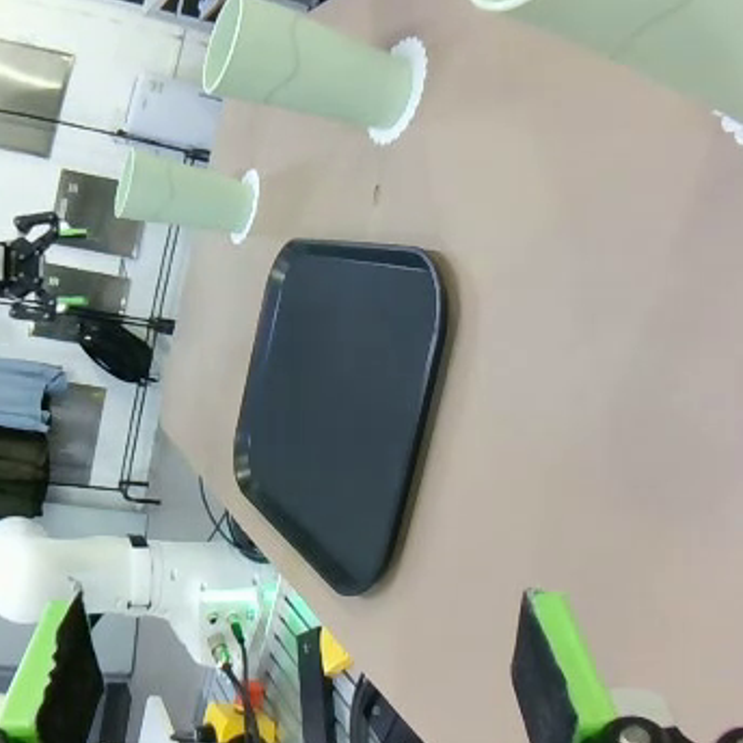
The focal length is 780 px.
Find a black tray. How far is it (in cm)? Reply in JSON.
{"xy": [355, 316], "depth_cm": 64.2}
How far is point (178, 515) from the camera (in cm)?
402.7
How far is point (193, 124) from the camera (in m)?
4.20
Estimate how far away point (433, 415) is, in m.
0.52
